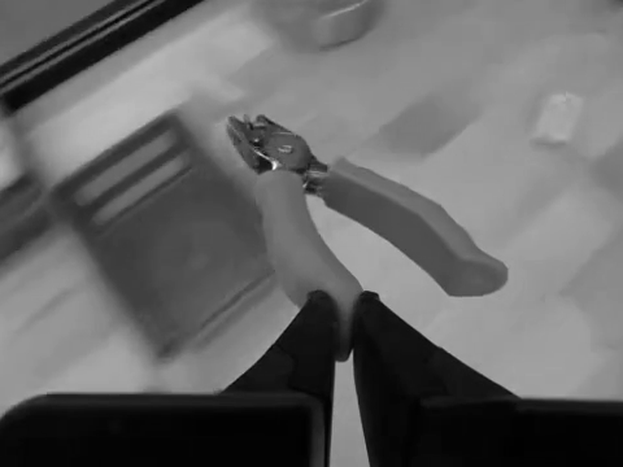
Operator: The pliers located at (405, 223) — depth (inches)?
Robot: 6 in
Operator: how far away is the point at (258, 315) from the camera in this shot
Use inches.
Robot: 12 in
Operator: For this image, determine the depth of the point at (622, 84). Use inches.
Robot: 15 in
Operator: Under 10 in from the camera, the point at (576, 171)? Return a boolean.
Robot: False
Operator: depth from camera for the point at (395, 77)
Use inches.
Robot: 16 in
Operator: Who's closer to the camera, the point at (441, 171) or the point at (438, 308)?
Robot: The point at (438, 308)
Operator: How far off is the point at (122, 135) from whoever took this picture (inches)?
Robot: 15 in
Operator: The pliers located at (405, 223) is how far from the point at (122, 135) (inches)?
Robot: 12 in
